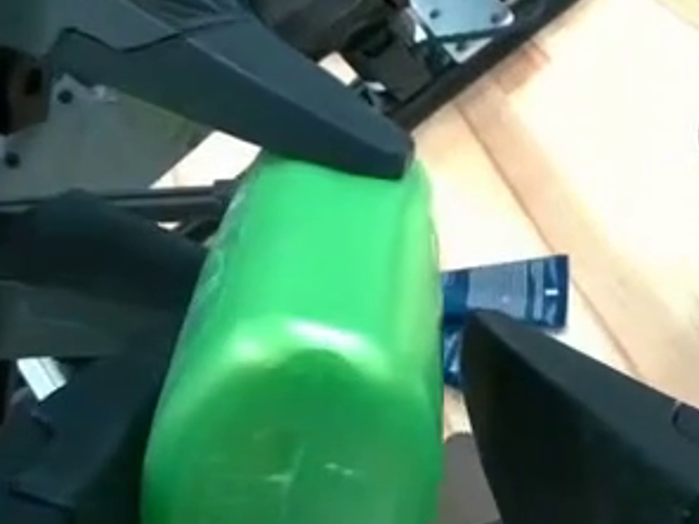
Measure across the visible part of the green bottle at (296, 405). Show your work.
Physical size: about 2.5 cm
Endpoints: (161, 397), (441, 415)
Size in the image = sqrt((441 - 161)^2 + (415 - 397)^2) = 281 px
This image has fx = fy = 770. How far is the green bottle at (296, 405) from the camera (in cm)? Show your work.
Depth = focal length * physical size / size in the image = 770 * 2.5 / 281 = 6.9 cm
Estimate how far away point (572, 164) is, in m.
0.47
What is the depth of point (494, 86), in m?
0.55
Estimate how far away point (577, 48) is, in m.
0.52
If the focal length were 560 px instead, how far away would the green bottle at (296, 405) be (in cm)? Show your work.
Depth = focal length * physical size / size in the image = 560 * 2.5 / 281 = 5.0 cm
